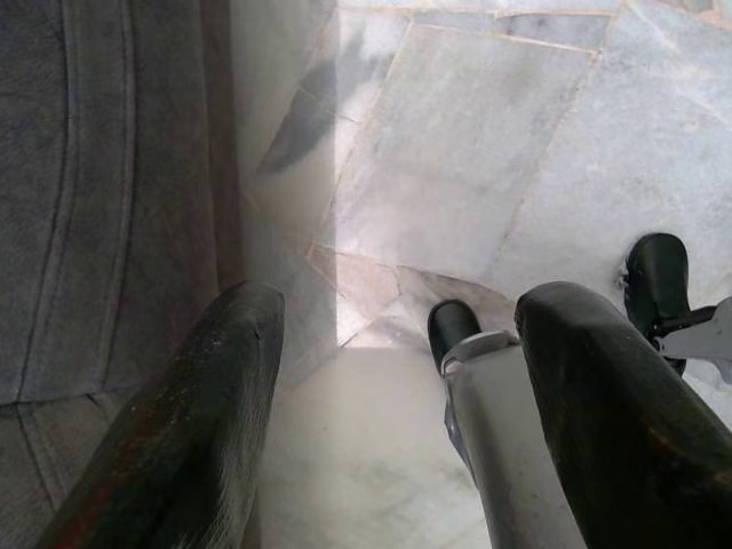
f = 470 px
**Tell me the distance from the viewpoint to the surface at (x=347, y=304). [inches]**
Around 25.9in.

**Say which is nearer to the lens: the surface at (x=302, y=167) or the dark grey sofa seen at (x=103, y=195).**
The dark grey sofa seen at (x=103, y=195).

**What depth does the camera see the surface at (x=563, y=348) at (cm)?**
Around 8.0cm.

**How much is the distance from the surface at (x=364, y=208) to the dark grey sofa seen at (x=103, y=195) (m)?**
Around 0.397m.

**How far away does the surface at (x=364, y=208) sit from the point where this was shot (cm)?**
Around 64.4cm.

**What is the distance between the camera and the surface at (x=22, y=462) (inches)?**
Around 10.3in.

